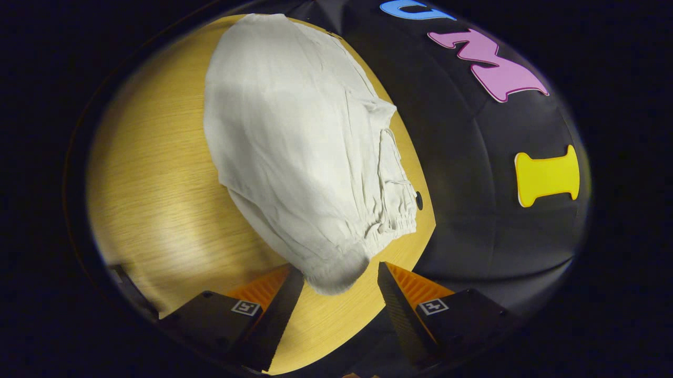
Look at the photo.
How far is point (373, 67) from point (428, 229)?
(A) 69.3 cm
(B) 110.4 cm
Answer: (A) 69.3 cm
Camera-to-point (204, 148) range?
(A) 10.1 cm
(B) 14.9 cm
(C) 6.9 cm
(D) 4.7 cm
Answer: (A) 10.1 cm
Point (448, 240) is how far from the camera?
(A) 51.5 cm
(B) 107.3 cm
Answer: (A) 51.5 cm
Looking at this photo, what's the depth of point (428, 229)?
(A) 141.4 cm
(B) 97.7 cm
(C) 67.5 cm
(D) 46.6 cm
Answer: (D) 46.6 cm
